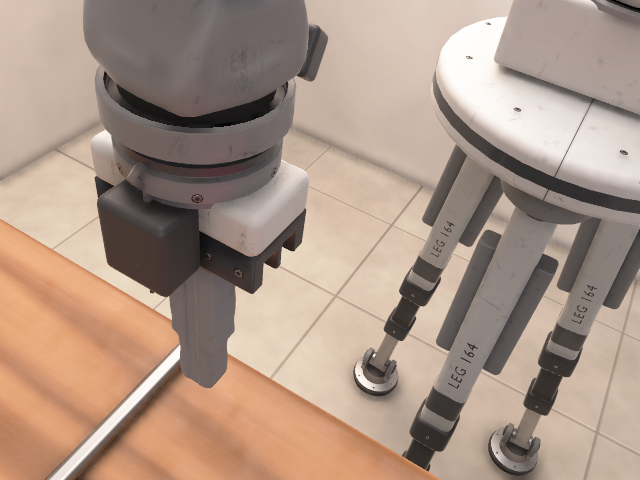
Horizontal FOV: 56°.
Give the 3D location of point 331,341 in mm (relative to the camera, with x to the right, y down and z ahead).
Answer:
(26, 230, 1365)

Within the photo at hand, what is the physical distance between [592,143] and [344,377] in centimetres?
88.4

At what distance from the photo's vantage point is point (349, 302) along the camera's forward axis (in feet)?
4.774

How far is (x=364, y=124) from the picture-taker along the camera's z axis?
1804 millimetres

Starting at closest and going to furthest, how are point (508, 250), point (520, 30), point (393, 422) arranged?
point (520, 30)
point (508, 250)
point (393, 422)

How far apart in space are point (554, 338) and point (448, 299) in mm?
571

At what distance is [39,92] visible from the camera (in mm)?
1607

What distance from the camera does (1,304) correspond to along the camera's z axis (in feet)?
1.516

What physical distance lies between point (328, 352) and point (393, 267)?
329 millimetres

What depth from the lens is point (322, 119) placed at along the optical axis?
1.875 m

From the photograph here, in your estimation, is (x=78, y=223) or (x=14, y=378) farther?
(x=78, y=223)

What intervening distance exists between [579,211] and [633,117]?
10.2 cm

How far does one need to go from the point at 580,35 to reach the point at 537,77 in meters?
0.054

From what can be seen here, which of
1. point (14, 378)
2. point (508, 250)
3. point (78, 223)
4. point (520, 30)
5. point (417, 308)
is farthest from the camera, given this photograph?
point (78, 223)

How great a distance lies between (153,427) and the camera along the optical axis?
405 mm

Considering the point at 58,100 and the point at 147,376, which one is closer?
the point at 147,376

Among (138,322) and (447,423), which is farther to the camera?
(447,423)

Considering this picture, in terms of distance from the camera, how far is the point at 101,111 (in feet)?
0.662

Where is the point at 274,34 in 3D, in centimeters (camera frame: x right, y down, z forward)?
(-1.4, -6.4, 18.6)

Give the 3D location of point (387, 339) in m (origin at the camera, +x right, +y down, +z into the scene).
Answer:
(0.132, 0.195, 1.179)

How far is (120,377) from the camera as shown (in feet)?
1.407

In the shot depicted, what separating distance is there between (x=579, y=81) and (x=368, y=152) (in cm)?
131.5

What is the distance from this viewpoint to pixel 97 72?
0.207 meters
